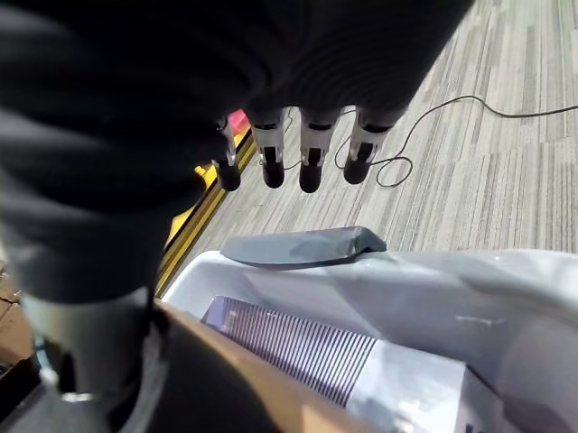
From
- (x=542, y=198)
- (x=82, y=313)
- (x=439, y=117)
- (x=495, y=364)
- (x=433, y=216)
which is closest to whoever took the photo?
(x=82, y=313)

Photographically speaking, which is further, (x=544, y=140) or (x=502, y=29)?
(x=502, y=29)

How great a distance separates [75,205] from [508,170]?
821 millimetres

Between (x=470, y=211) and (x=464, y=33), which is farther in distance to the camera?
(x=464, y=33)

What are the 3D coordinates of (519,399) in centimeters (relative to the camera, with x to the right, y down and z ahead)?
(16.5, 11.4, 18.9)

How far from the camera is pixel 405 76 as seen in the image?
8.3cm

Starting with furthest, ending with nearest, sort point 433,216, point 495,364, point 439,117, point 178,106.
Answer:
point 439,117 → point 433,216 → point 495,364 → point 178,106

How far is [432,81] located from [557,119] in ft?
1.471

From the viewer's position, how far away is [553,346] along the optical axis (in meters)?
0.162

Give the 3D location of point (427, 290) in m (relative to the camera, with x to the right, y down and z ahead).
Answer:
(0.100, 0.039, 0.188)

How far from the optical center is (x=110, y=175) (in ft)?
0.219

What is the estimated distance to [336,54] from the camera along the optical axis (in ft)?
0.243

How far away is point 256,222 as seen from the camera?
128.5 centimetres

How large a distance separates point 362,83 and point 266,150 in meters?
0.076

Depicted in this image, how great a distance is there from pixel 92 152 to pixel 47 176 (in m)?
0.011

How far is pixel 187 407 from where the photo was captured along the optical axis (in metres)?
0.096

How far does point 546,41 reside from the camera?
2.466 feet

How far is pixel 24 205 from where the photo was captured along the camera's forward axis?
64 millimetres

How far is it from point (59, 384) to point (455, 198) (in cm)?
79.0

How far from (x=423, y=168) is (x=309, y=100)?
32.67 inches

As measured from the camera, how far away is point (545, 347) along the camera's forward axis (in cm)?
16.5

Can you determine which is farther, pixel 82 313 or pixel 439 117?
pixel 439 117

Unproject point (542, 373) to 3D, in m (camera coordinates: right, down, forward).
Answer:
(0.165, 0.088, 0.173)
